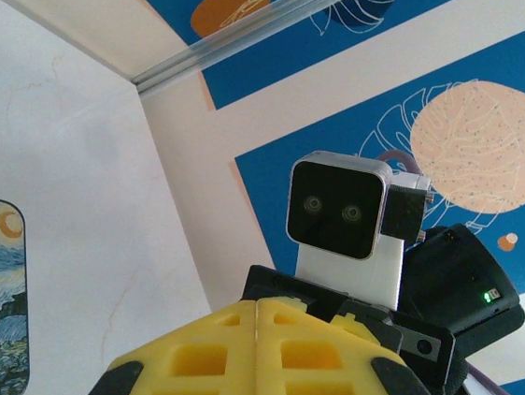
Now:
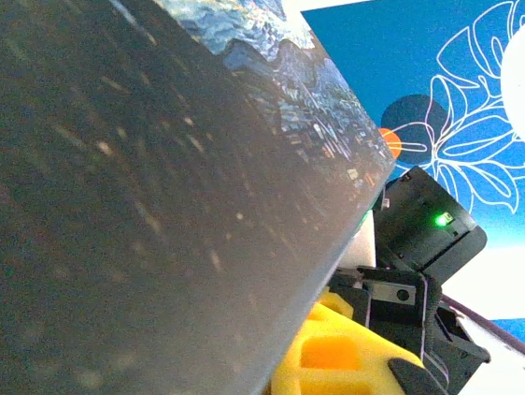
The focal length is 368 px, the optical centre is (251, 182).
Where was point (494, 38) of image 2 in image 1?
[397, 133]
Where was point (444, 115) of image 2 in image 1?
hidden
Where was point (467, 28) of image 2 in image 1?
[373, 131]
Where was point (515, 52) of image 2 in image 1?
[418, 139]
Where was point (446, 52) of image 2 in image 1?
[364, 153]
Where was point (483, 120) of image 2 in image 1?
hidden
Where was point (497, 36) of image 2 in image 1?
[399, 131]
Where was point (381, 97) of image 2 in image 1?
hidden
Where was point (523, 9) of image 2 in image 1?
[411, 107]
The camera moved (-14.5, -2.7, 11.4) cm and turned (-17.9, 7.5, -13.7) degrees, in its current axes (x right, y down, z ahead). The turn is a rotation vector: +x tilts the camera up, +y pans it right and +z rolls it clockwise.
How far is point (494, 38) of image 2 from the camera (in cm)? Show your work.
Same point in image 1: (397, 133)
Lens distortion: small
Without the rotation = (397, 133) rotated by (17.9, -7.5, 13.7) degrees = (374, 46)
Disparity in x = 374 − 494 = -120 px
Pixels from centre = 374 − 251 = 123 px
Depth = (focal length × move right − pixels from centre × move ahead) ÷ disparity = (368 × (-14.5) − 123 × 11.4) ÷ (-120) = (-5336 − 1402.2) ÷ (-120) = -6738.2 ÷ (-120) = 56.2 cm
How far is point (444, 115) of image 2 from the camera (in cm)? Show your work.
Same point in image 1: hidden, so can't triangulate
Depth ≈ 58.2 cm
